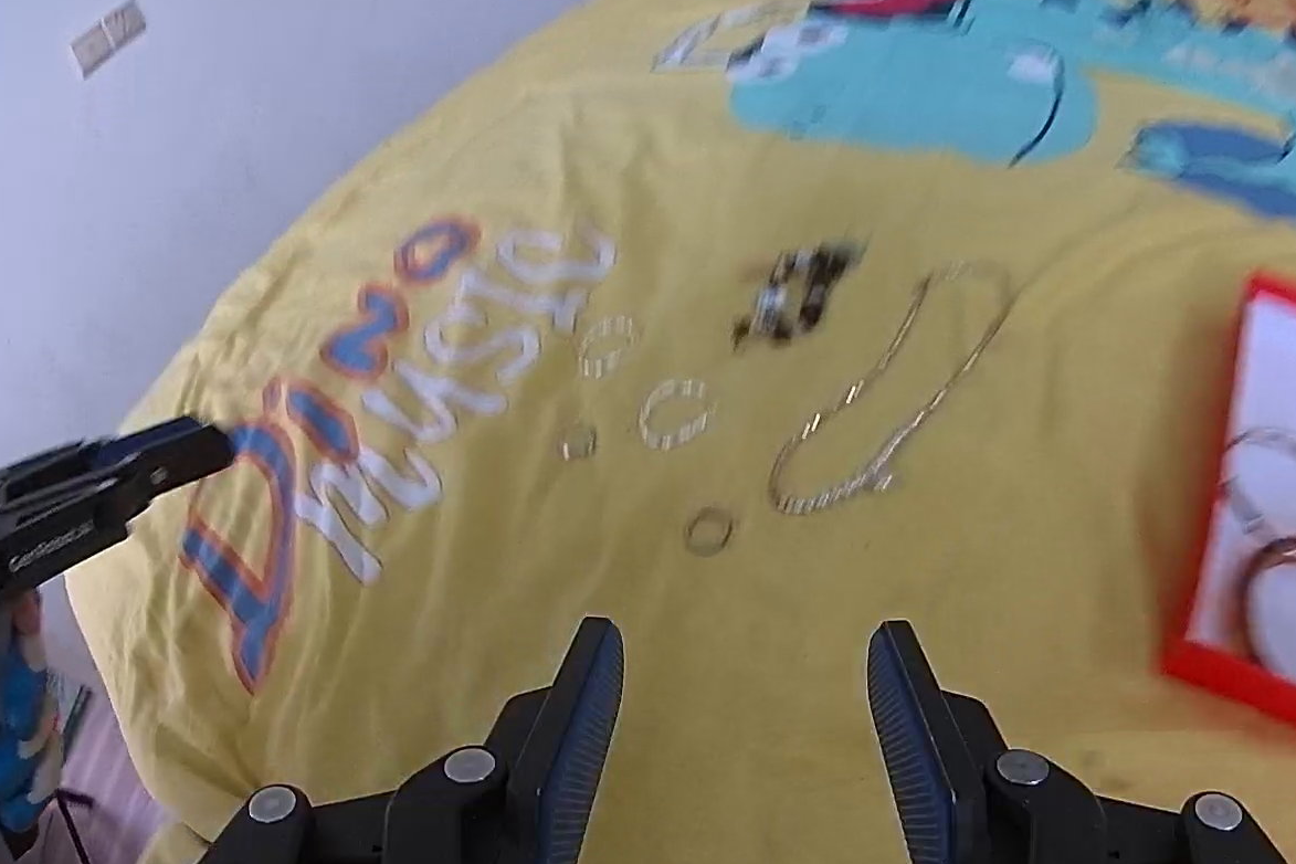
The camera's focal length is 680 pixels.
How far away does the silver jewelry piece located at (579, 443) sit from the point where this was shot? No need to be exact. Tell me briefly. Its depth is about 14 inches.
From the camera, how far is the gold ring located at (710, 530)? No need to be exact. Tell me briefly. Close to 12 inches.
